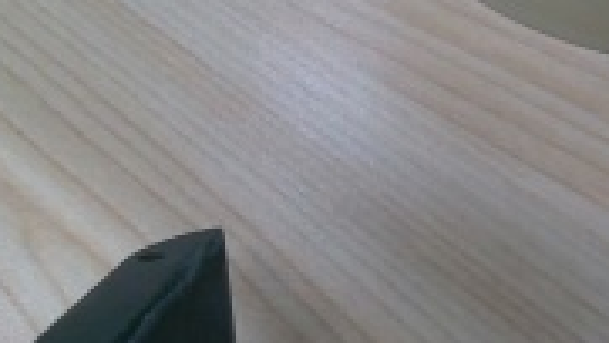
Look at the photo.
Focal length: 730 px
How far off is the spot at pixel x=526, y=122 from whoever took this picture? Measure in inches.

Its depth is about 4.7 in.

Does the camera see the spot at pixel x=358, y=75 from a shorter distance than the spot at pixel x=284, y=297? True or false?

False

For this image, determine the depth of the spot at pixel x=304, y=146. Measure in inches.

Its depth is about 4.9 in.

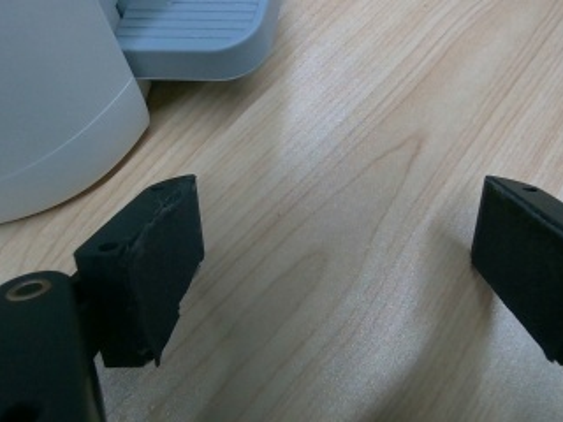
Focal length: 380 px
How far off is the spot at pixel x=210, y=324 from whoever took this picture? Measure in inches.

Its depth is about 3.8 in.

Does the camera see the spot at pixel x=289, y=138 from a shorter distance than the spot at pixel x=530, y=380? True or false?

False

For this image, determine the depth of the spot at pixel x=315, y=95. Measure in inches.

Its depth is about 5.0 in.

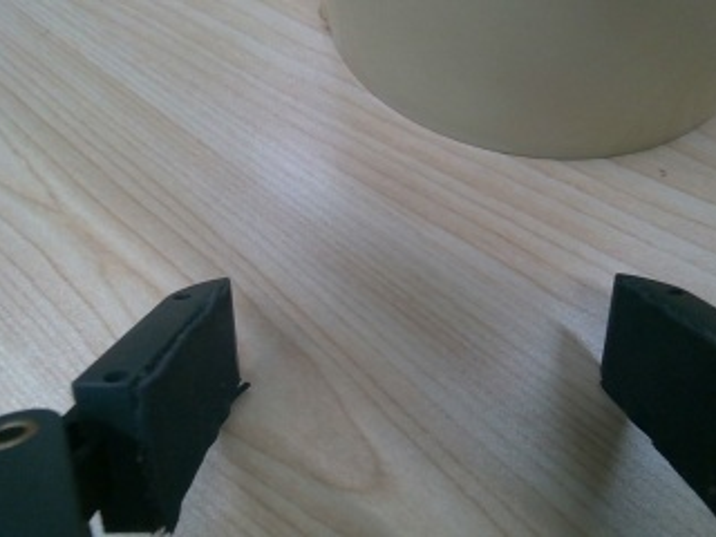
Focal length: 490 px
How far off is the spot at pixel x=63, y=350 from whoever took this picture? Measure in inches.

Its depth is about 4.3 in.

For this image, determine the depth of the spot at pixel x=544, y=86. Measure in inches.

Its depth is about 4.3 in.

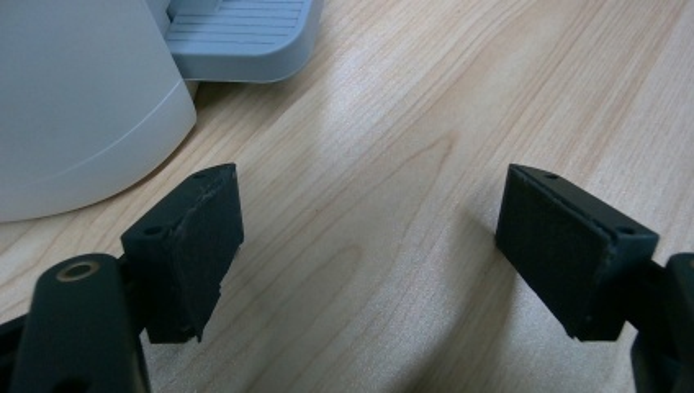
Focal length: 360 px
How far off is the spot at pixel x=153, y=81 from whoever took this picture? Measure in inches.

Its depth is about 3.5 in.

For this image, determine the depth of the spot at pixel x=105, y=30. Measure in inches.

Its depth is about 2.9 in.

